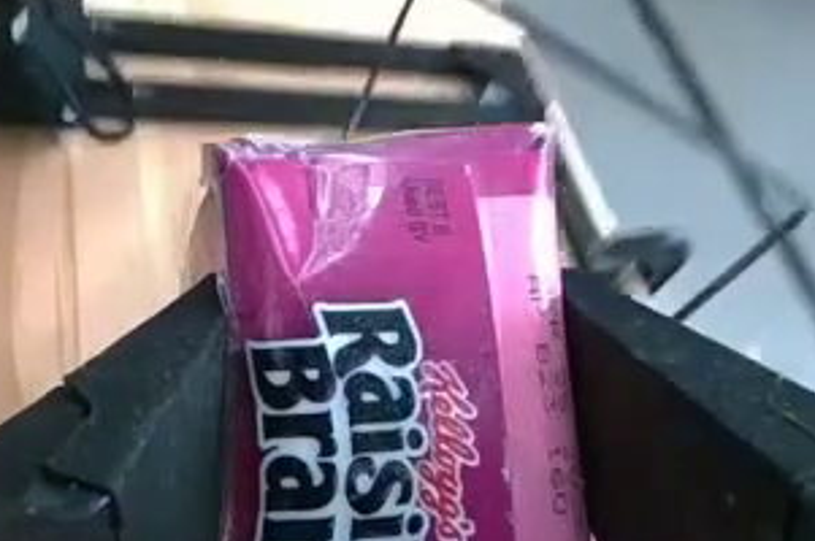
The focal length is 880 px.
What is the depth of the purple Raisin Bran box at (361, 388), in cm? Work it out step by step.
Real span ≈ 3.5 cm
Opposite edges: (234, 393), (566, 381)
Apparent span = sqrt((566 - 234)^2 + (393 - 381)^2) = 332 px
Depth = focal length * real span / apparent span = 880 * 3.5 / 332 = 9.3 cm
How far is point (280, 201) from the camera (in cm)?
9.2
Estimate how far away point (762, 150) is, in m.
2.229
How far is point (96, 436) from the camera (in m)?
0.065
